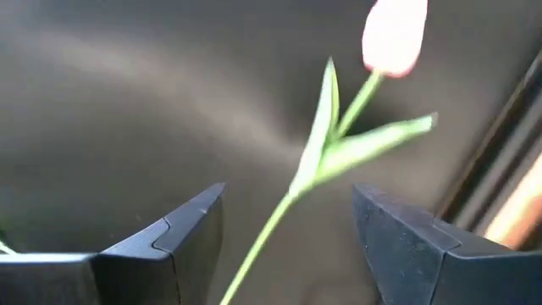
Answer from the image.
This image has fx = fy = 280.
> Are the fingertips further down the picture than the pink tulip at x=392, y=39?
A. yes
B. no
A.
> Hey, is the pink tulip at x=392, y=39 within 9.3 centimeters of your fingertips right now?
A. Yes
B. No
B.
